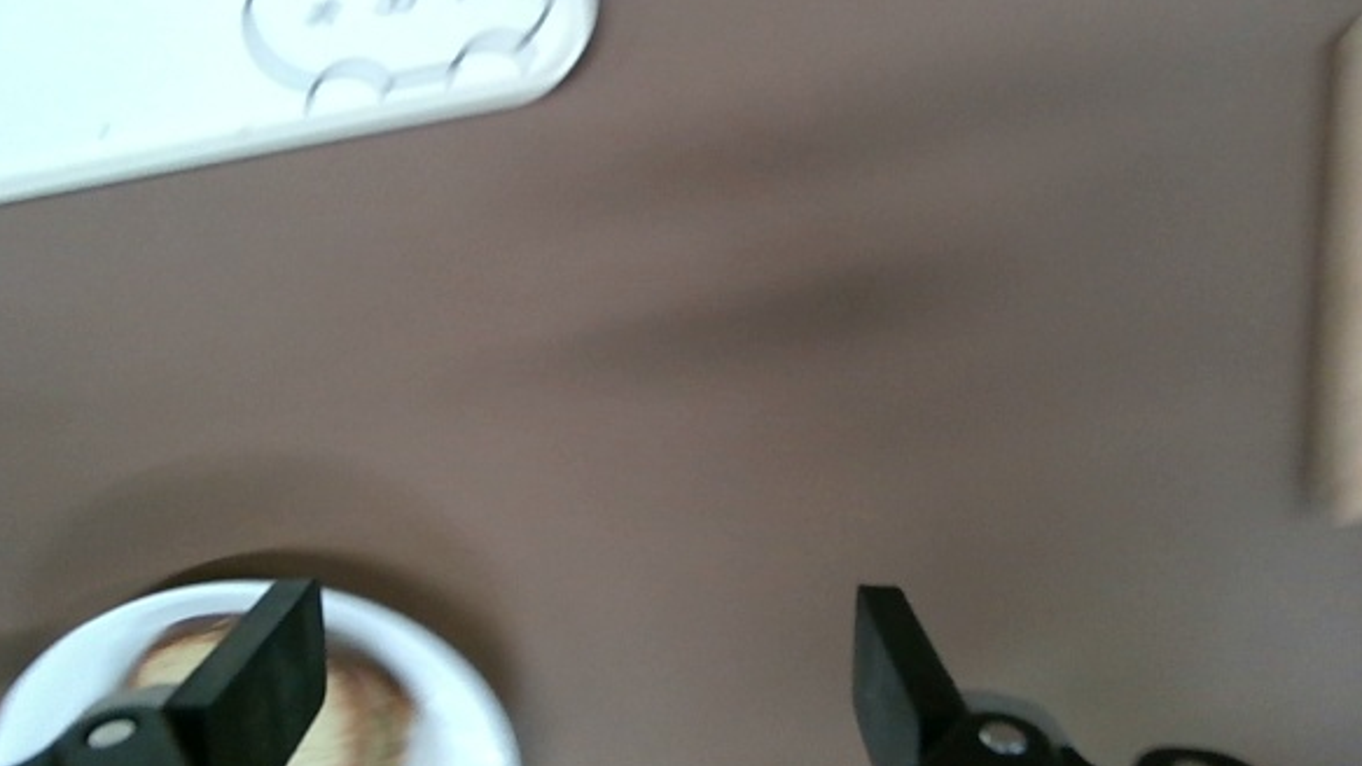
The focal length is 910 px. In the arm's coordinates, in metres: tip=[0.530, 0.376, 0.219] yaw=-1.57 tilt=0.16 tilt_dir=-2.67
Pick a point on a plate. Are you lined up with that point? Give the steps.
Plate: at (454, 718)
Where the gripper would land: (585, 281)
Gap right in the picture ≈ -0.066 m
Gap up in the picture ≈ -0.196 m
Picture right, in the arm's axes = (cos(yaw), sin(yaw)) = (cos(-1.57), sin(-1.57)) = (0.001, -1.000)
Picture up, in the arm's axes = (-sin(yaw), cos(yaw)) = (1.000, 0.001)
Move = gap right * picture right + gap up * picture up = -0.066 * (0.001, -1.000) + (-0.196) * (1.000, 0.001) = (-0.196, 0.066) m
Goal = tip + move = (0.530, 0.376) + (-0.196, 0.066) = (0.334, 0.442) m
Distance to move = sqrt((-0.196)^2 + 0.066^2) = 0.207 m
Lined up (within 0.02 m)? 0.207 >= 0.02, so no
